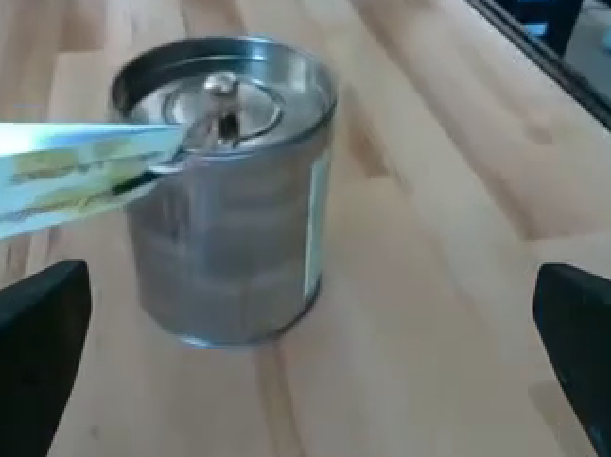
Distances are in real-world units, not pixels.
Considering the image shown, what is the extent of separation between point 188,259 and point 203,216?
0.020 m

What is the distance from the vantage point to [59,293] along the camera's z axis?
9.2 centimetres

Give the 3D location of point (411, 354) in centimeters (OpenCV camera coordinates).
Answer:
(4.0, 4.8, 24.0)

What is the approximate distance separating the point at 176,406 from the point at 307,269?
0.222 feet

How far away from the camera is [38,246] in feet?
0.875

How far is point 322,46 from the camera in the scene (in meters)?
0.425

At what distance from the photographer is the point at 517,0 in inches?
26.82

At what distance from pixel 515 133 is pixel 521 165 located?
0.030 m

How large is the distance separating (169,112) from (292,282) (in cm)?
7.5

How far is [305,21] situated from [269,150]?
0.303 m

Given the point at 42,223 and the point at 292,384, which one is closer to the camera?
the point at 42,223

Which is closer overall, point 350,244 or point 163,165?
point 163,165

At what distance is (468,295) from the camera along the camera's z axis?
263 millimetres

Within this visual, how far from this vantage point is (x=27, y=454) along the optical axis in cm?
8.5

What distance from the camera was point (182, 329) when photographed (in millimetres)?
230

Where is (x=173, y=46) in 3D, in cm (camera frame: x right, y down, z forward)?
(-4.8, -6.6, 21.6)

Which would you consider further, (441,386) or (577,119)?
(577,119)

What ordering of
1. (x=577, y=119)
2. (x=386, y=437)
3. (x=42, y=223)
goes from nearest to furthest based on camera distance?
1. (x=42, y=223)
2. (x=386, y=437)
3. (x=577, y=119)

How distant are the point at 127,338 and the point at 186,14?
30.2 cm

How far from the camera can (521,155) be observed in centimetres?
34.0

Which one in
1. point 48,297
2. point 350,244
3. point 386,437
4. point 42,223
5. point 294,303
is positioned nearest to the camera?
point 48,297

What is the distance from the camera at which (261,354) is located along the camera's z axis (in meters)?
0.235

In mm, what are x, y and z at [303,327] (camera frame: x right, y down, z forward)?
(-1, 39, 245)
